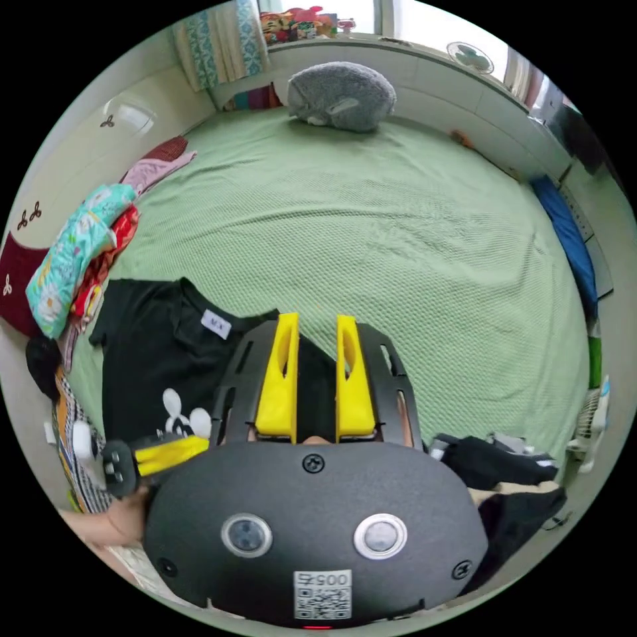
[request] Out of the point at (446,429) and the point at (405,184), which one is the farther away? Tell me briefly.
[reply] The point at (405,184), I'd say.
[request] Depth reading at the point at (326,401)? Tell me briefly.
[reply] Around 0.26 meters.
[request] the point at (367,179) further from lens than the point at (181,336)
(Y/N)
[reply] Y
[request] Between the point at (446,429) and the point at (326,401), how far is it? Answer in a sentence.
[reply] I'd say 0.21 meters.
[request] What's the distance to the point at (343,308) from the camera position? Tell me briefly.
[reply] Roughly 0.29 meters from the viewpoint.
